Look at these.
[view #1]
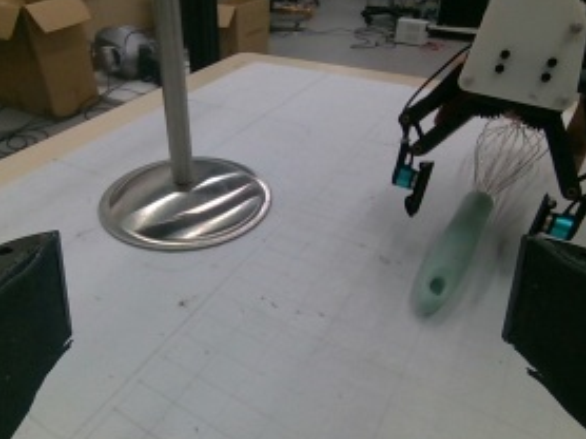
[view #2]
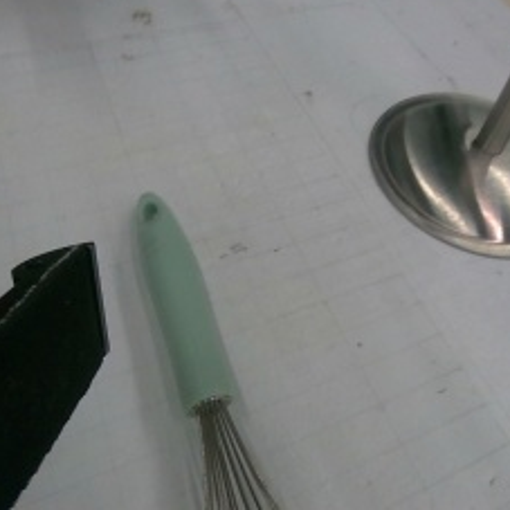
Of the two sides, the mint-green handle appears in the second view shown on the left.
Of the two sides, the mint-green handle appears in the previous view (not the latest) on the right.
